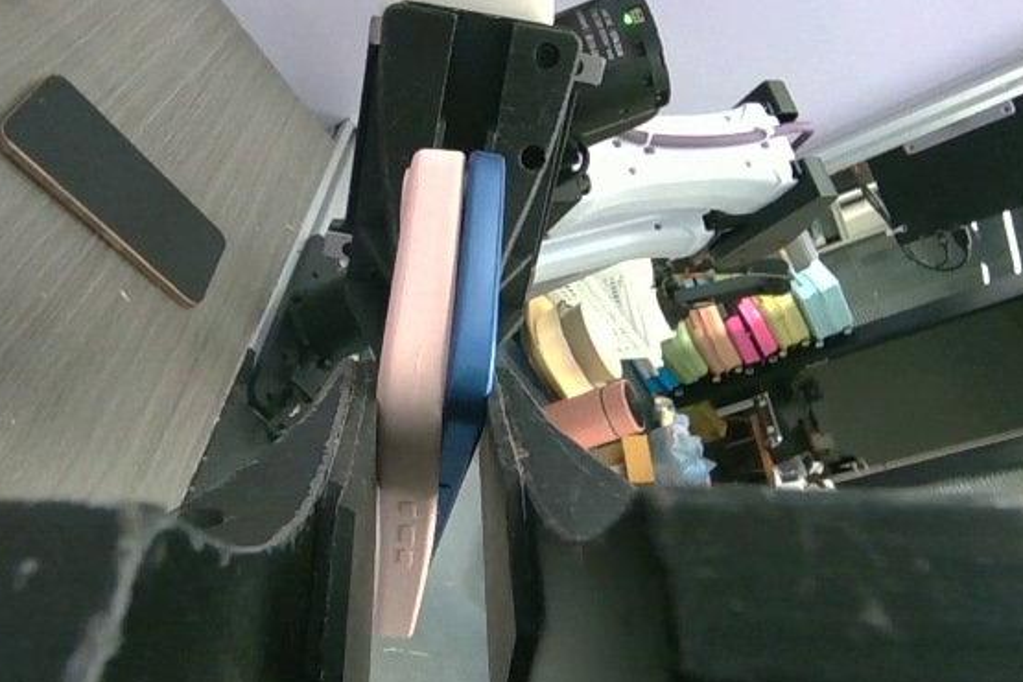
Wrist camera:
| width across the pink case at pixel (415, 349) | 0.5 inches |
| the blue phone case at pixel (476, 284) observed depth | 5.3 inches |
